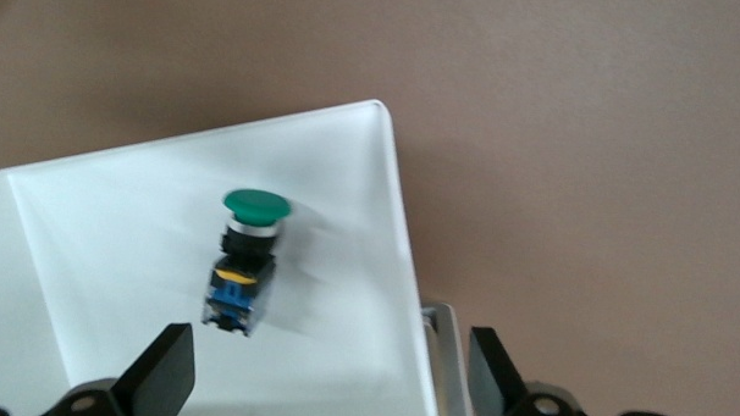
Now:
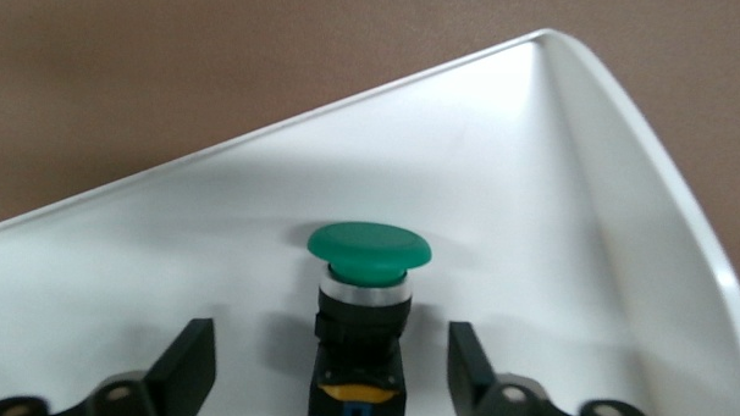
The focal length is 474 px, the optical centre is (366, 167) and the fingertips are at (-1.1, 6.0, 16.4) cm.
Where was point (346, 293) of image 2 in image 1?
[238, 227]
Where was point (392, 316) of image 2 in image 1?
[262, 242]
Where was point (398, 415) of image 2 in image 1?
[253, 293]
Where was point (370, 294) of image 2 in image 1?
[252, 229]
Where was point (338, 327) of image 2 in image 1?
[227, 244]
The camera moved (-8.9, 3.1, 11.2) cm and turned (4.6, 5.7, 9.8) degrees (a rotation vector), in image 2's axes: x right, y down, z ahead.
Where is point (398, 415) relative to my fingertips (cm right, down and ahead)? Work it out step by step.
Same point in image 1: (253, 293)
Lens distortion: small
With the camera's turn undone = (253, 293) rotated by (-4.6, -5.7, -9.8) degrees = (226, 361)
Parallax in x = 226 - 398 = -172 px
Pixels from centre = 226 - 366 = -140 px
Depth = (focal length × move right - pixels from centre × move ahead) / parallax = (474 × (-8.9) - (-140) × 11.2) / (-172) = (-4218.6 - (-1568)) / (-172) = -2650.6 / (-172) = 15.4 cm
Right of the camera = (x - centre x) × depth / focal length = (398 - 366) × 15.4 / 474 = 1.0 cm
Down from the camera = (y - centre y) × depth / focal length = (415 - 167) × 15.4 / 474 = 8.1 cm
From the fingertips = (right, down, depth) - fingertips = (1.0, 8.1, 15.4) - (-1.1, 6.0, 16.4) = (2.1, 2.1, -1.0) cm
Between the fingers? no
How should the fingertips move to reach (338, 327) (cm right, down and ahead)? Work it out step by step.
Same point in image 1: (227, 244)
Lens distortion: small
With the camera's turn undone = (227, 244) rotated by (-4.6, -5.7, -9.8) degrees = (191, 315)
Parallax in x = 191 - 338 = -147 px
Pixels from centre = 191 - 366 = -175 px
Depth = (focal length × move right - pixels from centre × move ahead) / parallax = (474 × (-8.9) - (-175) × 11.2) / (-147) = (-4218.6 - (-1960)) / (-147) = -2258.6 / (-147) = 15.4 cm
Right of the camera = (x - centre x) × depth / focal length = (338 - 366) × 15.4 / 474 = -0.9 cm
Down from the camera = (y - centre y) × depth / focal length = (327 - 167) × 15.4 / 474 = 5.2 cm
From the fingertips = (right, down, depth) - fingertips = (-0.9, 5.2, 15.4) - (-1.1, 6.0, 16.4) = (0.2, -0.8, -1.0) cm
Between the fingers? yes
